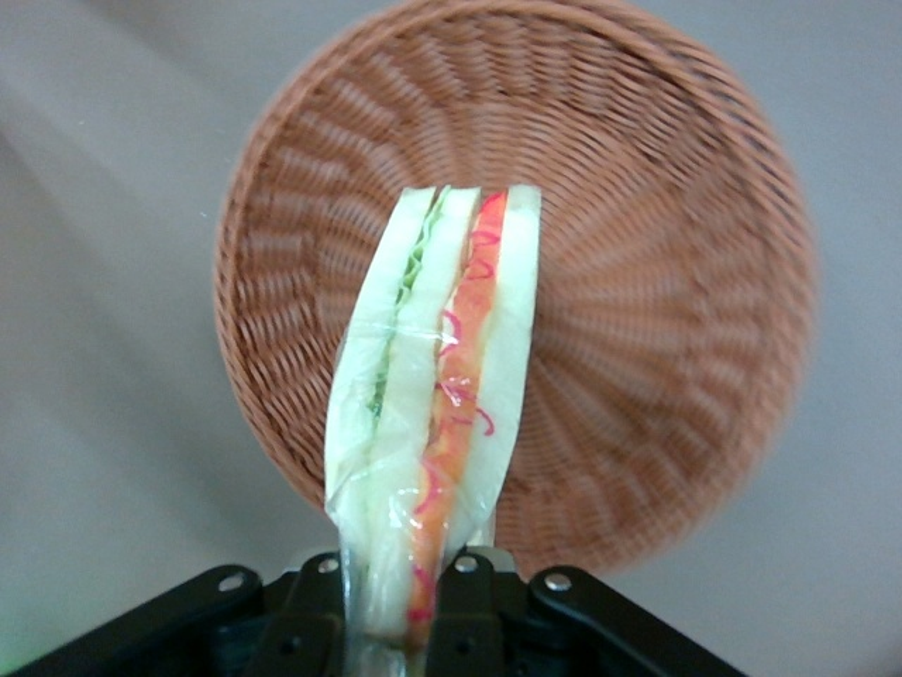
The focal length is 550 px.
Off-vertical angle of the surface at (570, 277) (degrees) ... 88
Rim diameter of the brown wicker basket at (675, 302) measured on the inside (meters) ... 0.270
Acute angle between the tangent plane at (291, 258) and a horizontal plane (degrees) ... 57
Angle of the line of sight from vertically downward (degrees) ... 17
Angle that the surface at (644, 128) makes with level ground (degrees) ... 60
